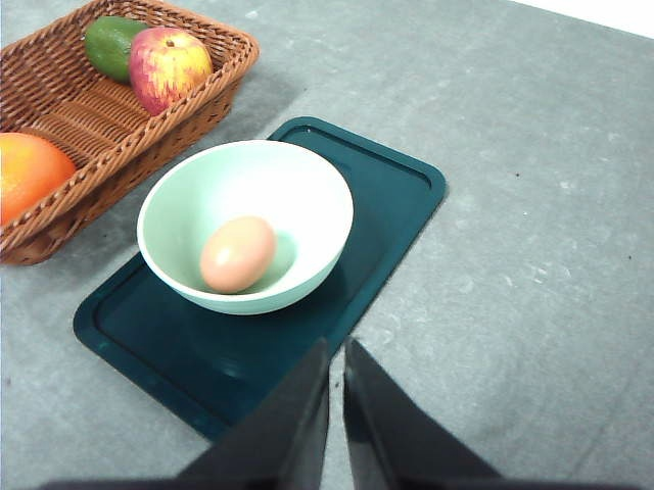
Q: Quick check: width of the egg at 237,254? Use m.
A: 0.058 m.
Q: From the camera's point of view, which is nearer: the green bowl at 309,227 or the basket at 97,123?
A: The green bowl.
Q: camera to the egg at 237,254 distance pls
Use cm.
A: 29.8 cm.
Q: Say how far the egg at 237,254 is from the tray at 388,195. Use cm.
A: 14.3 cm.
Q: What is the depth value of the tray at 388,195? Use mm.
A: 380 mm.
